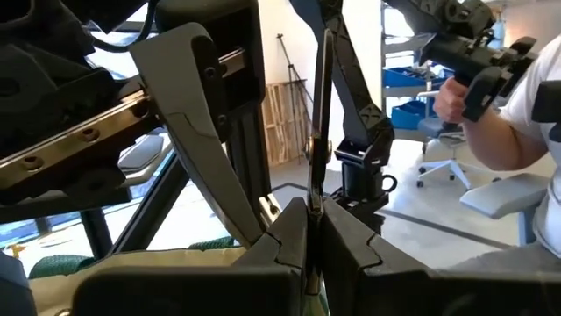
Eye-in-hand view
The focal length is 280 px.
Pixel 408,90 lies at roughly 336.9 centimetres from the camera.
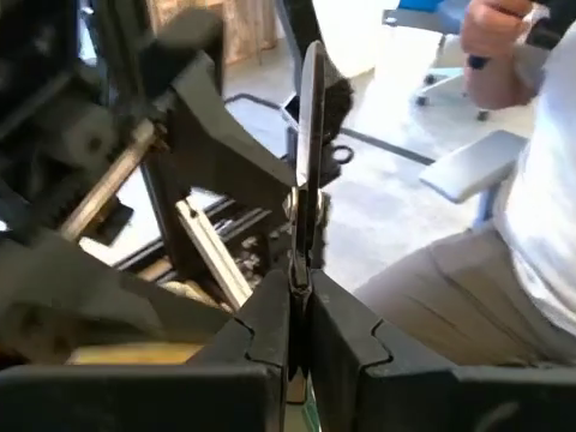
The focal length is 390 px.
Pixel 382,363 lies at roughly 6.0 centimetres from the camera.
